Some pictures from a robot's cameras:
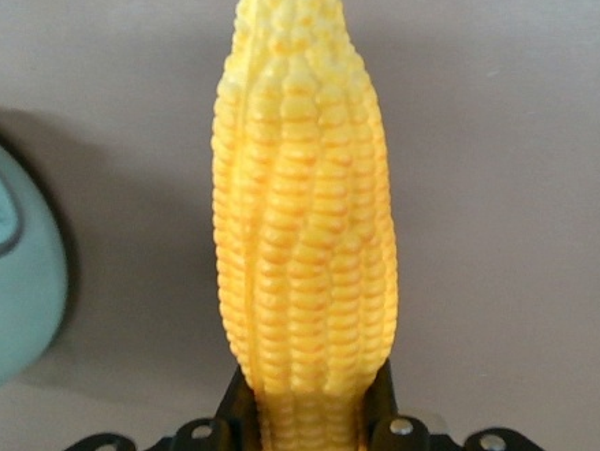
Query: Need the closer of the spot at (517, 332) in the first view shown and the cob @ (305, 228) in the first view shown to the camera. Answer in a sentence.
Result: Of the spot at (517, 332) in the first view shown and the cob @ (305, 228) in the first view shown, the shallower in depth is the cob @ (305, 228) in the first view shown.
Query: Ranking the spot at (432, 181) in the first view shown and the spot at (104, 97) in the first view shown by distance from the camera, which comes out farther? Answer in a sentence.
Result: For the spot at (432, 181) in the first view shown versus the spot at (104, 97) in the first view shown, the deeper object is the spot at (104, 97) in the first view shown.
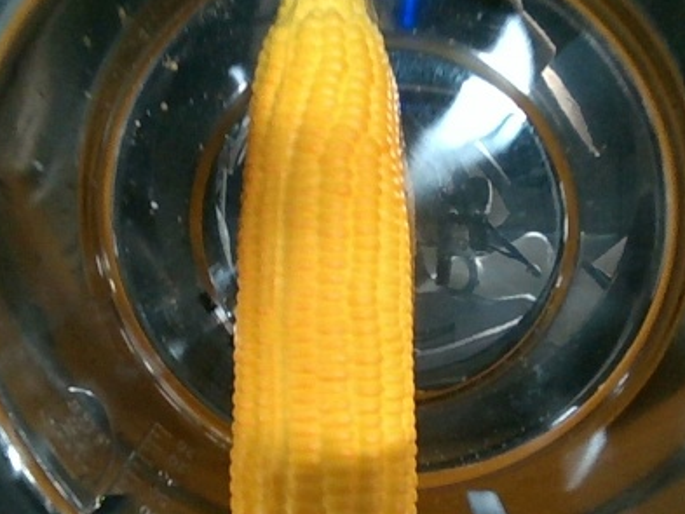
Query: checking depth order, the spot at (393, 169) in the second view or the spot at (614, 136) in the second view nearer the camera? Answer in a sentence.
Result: Of the spot at (393, 169) in the second view and the spot at (614, 136) in the second view, nearest the camera position is the spot at (393, 169) in the second view.
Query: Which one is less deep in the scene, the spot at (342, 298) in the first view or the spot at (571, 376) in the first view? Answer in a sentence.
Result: The nearer to the camera, of the spot at (342, 298) in the first view and the spot at (571, 376) in the first view, is the spot at (342, 298) in the first view.
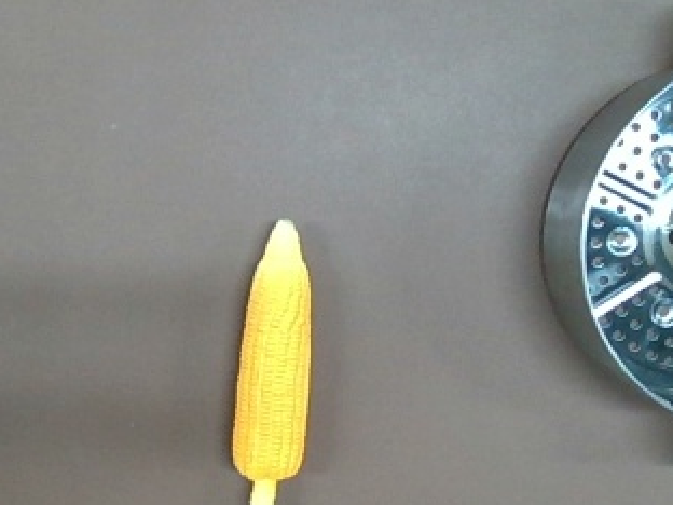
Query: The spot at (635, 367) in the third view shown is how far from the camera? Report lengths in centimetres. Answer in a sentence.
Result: The range from the camera to the spot at (635, 367) in the third view shown is 61.5 cm.
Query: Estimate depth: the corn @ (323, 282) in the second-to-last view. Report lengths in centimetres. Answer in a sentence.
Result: From where the picture was taken, the corn @ (323, 282) in the second-to-last view is about 17.4 cm away.
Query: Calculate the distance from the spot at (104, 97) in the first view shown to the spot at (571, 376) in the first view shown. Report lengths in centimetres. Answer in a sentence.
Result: The vector from the spot at (104, 97) in the first view shown to the spot at (571, 376) in the first view shown has a length of 39.1 cm.
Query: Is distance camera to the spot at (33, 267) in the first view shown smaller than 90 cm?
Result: yes
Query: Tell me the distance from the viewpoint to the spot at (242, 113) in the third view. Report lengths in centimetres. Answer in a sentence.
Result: The depth of the spot at (242, 113) in the third view is 58.5 cm.
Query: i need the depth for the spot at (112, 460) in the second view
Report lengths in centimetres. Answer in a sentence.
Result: From where the picture was taken, the spot at (112, 460) in the second view is about 22.7 cm away.
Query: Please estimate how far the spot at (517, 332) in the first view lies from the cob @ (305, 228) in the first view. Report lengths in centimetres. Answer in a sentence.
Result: The 3D distance between the spot at (517, 332) in the first view and the cob @ (305, 228) in the first view comes to 29.8 cm.
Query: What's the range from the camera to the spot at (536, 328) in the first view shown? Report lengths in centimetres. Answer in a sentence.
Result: Seen from the camera, the spot at (536, 328) in the first view shown lies at a depth of 35.6 cm.
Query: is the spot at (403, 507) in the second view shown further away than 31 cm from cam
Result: no
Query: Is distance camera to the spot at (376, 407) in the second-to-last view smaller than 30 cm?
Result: yes
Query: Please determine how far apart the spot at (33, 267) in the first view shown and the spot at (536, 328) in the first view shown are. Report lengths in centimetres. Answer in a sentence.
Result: The vector from the spot at (33, 267) in the first view shown to the spot at (536, 328) in the first view shown has a length of 36.1 cm.
